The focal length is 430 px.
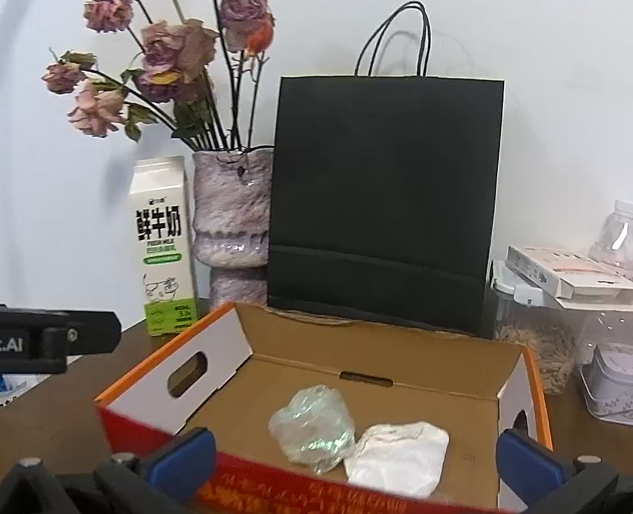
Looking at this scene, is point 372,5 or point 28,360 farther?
point 372,5

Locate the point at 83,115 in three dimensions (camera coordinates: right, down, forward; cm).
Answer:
(-27.6, -17.8, 44.0)

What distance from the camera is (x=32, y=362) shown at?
0.126m

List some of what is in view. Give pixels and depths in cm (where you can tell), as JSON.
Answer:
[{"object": "crumpled clear plastic wad", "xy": [312, 427]}, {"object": "crumpled white paper wad", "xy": [396, 457], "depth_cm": 31.8}, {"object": "open cardboard box", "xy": [523, 405], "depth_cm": 32.3}]

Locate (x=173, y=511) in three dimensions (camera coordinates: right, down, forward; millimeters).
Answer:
(-26, 43, 63)

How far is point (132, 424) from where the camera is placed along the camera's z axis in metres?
0.270

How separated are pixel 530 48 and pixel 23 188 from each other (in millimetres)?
1126

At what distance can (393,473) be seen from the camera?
300mm

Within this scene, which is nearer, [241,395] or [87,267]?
[241,395]

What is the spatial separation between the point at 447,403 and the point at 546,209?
27.1cm

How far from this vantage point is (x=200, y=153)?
1.674 feet

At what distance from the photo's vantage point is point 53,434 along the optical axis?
347 mm

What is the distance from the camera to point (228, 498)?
0.856 ft

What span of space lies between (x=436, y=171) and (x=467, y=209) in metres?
0.048

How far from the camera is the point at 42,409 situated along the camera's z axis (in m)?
0.386

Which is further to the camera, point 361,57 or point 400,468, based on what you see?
point 361,57

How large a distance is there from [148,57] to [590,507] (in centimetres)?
49.6

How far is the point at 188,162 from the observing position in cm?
68.0
